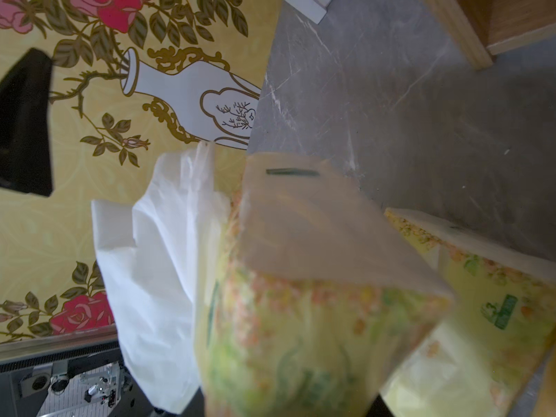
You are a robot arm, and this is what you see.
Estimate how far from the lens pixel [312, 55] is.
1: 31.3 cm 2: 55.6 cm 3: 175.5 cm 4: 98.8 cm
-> 1
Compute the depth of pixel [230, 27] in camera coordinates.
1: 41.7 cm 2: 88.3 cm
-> 1
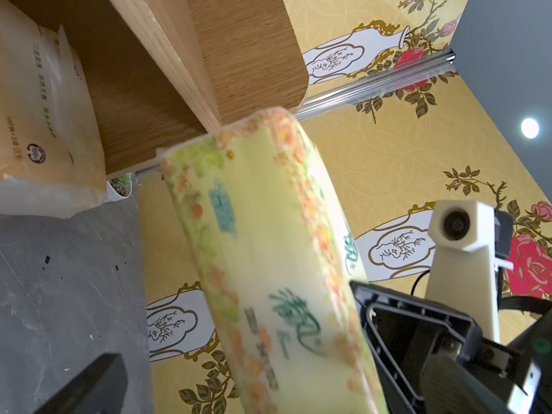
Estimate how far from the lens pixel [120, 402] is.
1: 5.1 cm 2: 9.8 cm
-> 2
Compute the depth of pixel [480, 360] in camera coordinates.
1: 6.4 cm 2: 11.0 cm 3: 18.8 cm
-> 3
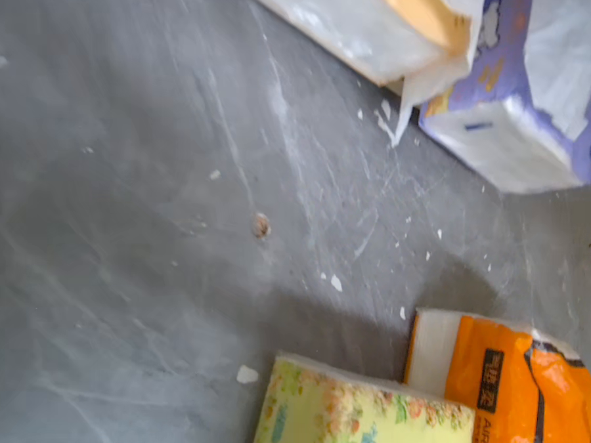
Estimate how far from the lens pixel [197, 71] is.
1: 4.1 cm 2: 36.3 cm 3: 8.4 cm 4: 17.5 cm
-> 4
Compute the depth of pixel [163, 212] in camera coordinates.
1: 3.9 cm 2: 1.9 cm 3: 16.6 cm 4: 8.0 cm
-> 3
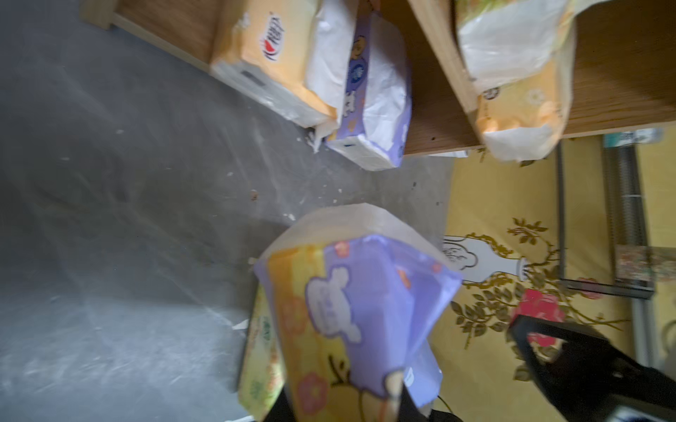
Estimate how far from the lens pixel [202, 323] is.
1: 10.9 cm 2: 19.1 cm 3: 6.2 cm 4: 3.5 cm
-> 2
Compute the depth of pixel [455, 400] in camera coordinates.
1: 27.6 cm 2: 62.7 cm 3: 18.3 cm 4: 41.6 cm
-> 2
